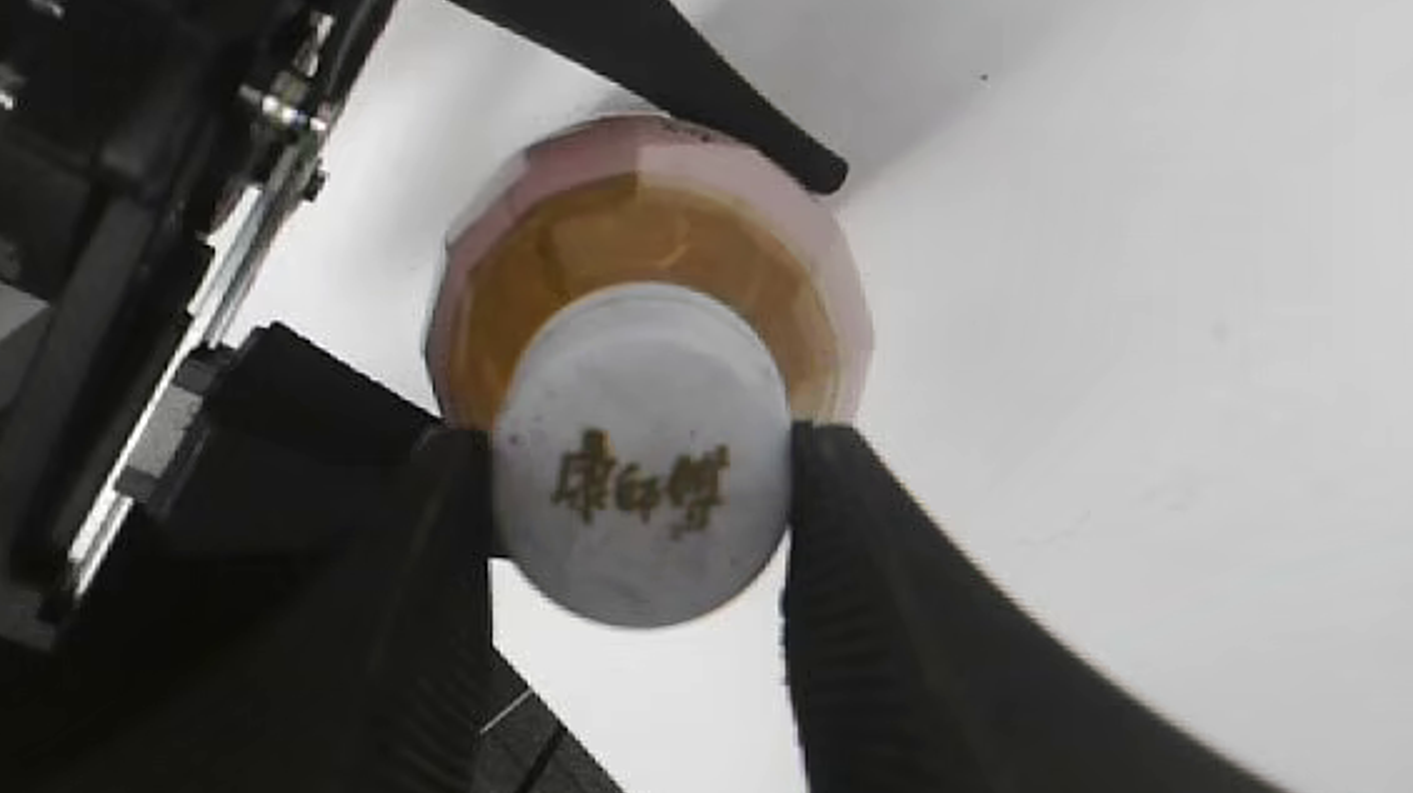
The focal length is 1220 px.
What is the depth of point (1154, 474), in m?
0.341
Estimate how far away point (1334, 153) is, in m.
0.324
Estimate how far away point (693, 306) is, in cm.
11.1
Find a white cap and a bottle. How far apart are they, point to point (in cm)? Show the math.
White cap: at (641, 429), depth: about 10.4 cm
Bottle: at (653, 303), depth: about 11.0 cm
Gap in the image plane: about 1.1 cm
Depth gap = 11.0 - 10.4 = 0.6 cm
Total distance = sqrt(gap in the image plane^2 + depth gap^2) = sqrt(1.1^2 + 0.6^2) = 1.3 cm
